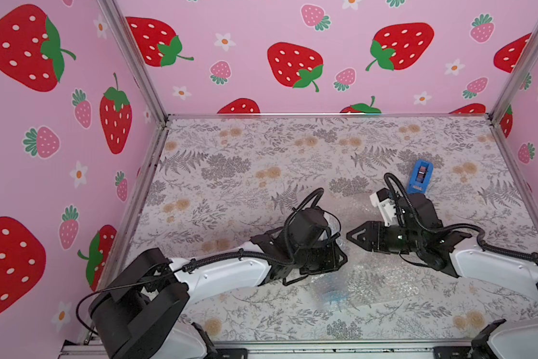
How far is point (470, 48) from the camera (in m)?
1.08
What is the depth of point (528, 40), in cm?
104.7
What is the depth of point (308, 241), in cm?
68.5
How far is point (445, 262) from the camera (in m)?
0.65
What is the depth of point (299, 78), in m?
1.16
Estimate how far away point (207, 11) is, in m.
0.98
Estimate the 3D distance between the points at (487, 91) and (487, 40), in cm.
21.1
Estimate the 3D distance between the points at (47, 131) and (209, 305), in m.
0.53
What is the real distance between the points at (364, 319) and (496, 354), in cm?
28.3
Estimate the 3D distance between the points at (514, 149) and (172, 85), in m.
1.17
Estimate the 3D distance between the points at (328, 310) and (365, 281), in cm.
11.5
